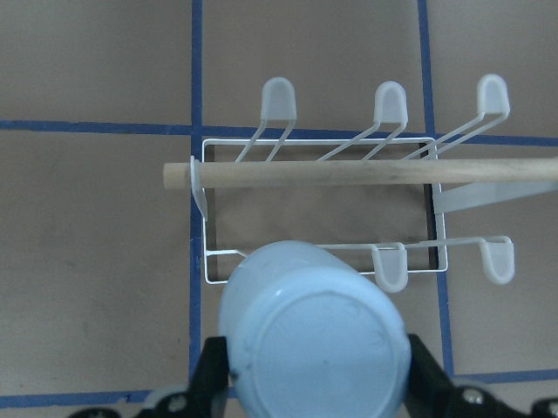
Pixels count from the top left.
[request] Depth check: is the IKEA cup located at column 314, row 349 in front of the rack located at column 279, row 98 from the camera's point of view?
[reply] yes
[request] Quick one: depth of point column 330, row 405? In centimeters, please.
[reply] Maybe 12.9 cm.
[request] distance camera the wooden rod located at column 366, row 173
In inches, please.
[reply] 8.4 in or so.
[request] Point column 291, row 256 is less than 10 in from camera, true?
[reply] yes
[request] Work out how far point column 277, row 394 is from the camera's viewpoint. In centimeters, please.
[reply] Around 12.8 cm.
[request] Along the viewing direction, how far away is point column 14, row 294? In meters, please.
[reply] Its depth is about 0.346 m.
